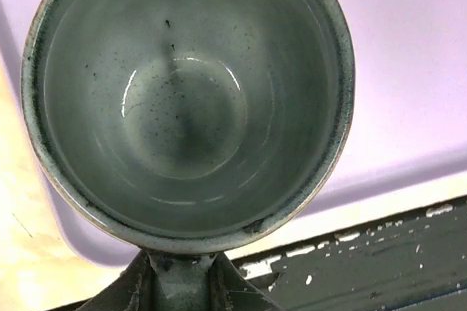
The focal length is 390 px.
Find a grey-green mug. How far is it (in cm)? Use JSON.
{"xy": [188, 88], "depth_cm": 12.5}
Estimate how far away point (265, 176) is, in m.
0.112
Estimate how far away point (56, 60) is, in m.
0.099
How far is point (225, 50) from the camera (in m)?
0.120
